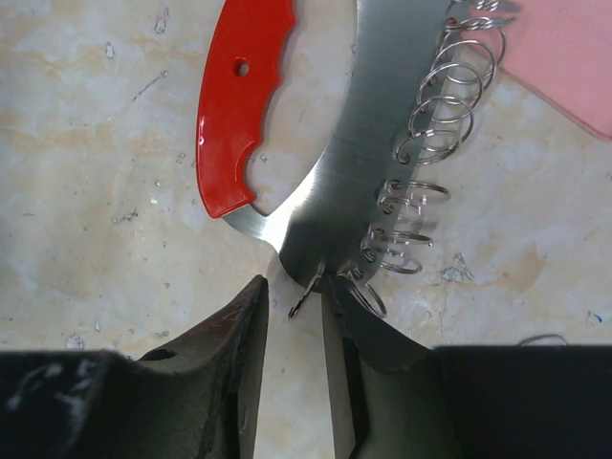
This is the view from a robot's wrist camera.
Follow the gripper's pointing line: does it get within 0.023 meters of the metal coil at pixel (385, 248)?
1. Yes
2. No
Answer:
2
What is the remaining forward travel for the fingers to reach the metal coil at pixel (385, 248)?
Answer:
1.2 centimeters
